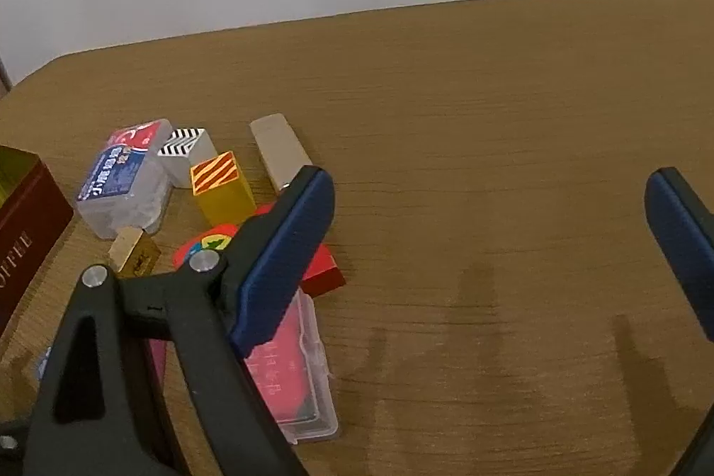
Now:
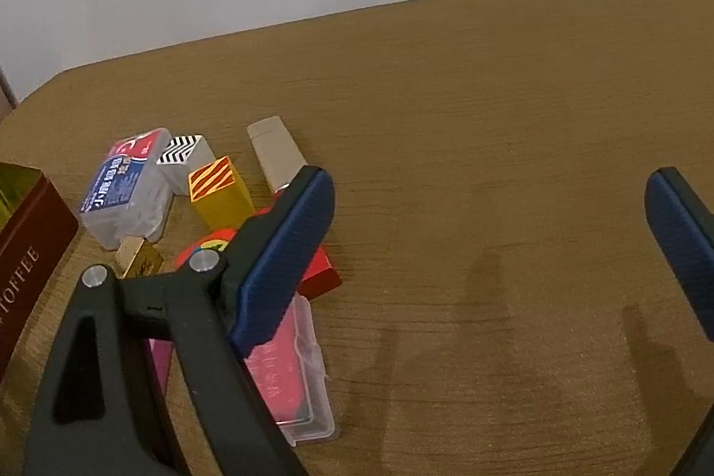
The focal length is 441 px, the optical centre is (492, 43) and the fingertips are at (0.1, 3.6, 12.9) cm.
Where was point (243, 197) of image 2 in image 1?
[245, 193]
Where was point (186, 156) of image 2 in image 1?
[188, 149]
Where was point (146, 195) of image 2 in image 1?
[146, 186]
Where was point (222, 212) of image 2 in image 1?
[224, 207]
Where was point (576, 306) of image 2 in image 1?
[573, 313]
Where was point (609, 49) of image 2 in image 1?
[611, 61]
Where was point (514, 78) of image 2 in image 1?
[519, 86]
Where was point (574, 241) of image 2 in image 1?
[573, 248]
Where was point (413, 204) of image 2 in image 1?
[413, 205]
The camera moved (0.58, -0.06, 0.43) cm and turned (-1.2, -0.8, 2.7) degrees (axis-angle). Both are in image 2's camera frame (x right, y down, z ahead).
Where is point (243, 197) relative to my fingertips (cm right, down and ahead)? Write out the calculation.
Same point in image 1: (245, 193)
Lens distortion: too large to triangulate
Depth ~ 21.6 cm
Right of the camera ~ -14.6 cm
Down from the camera ~ 9.0 cm
Offset = (right, down, depth) - fingertips = (-14.6, 9.0, 21.6) - (0.1, 3.6, 12.9) = (-14.7, 5.4, 8.7) cm
Is that point where the fingertips would close? no
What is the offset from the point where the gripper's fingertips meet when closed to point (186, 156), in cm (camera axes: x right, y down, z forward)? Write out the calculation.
Same point in image 1: (188, 149)
Lens distortion: too large to triangulate
Depth ~ 24.3 cm
Right of the camera ~ -21.2 cm
Down from the camera ~ 7.8 cm
Offset = (right, down, depth) - fingertips = (-21.2, 7.8, 24.3) - (0.1, 3.6, 12.9) = (-21.3, 4.2, 11.4) cm
Is that point where the fingertips would close? no
